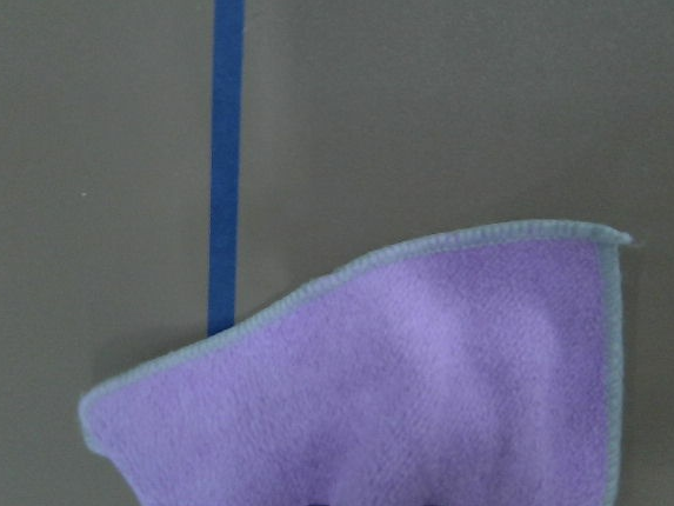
What depth would a depth sensor at the camera report for pixel (319,488) (centimeters)?

Roughly 18 centimetres

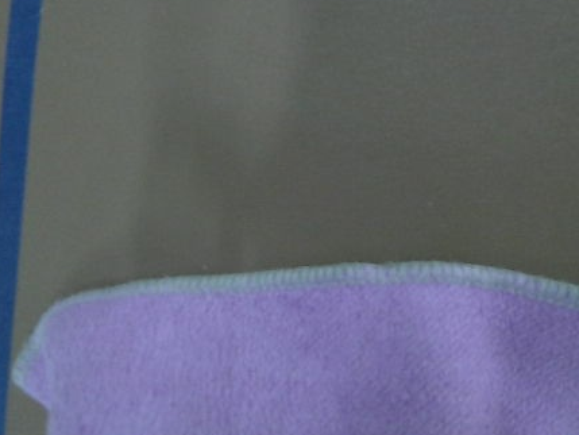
What depth would a depth sensor at the camera report for pixel (85,120) (centimeters)?

Roughly 19 centimetres

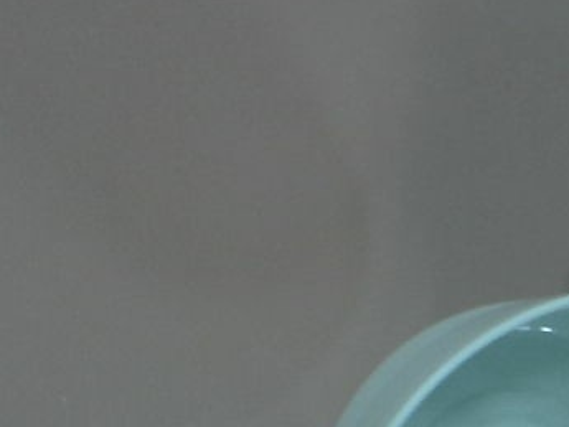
What depth would a depth sensor at the camera report for pixel (411,172) (centimeters)?

Roughly 25 centimetres

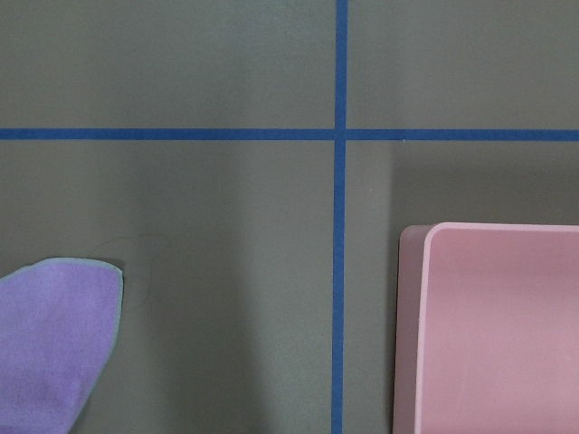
What depth would a depth sensor at the camera report for pixel (129,143) (centimeters)?

Roughly 37 centimetres

